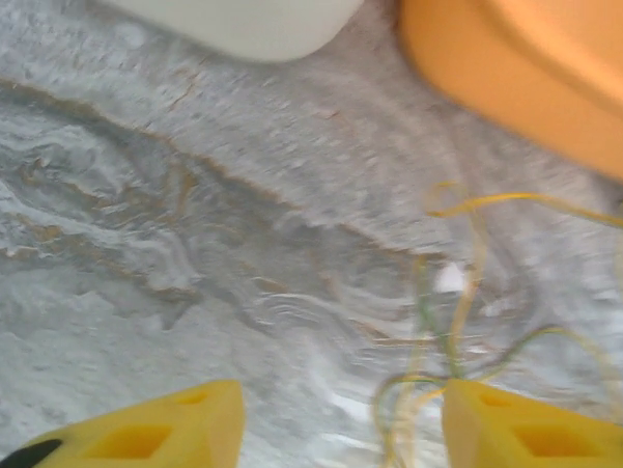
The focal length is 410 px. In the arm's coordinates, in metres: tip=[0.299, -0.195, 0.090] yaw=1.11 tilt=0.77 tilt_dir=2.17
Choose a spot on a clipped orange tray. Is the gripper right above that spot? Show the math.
Clipped orange tray: pixel (563, 72)
Spot straight below the gripper: (261, 374)
Offset right in the picture ≈ 0.100 m
Offset up in the picture ≈ 0.116 m
Picture right, in the arm's axes = (cos(yaw), sin(yaw)) = (cos(1.11), sin(1.11)) = (0.445, 0.896)
Picture up, in the arm's axes = (-sin(yaw), cos(yaw)) = (-0.896, 0.445)
Move = offset right × picture right + offset up × picture up = 0.100 × (0.445, 0.896) + 0.116 × (-0.896, 0.445) = (-0.059, 0.141) m
Target = tip + move = (0.299, -0.195) + (-0.059, 0.141) = (0.240, -0.054) m
Length of the move = √((-0.059)² + 0.141²) = 0.153 m
Lined up (within 0.02 m)? 0.153 ≥ 0.02, so no
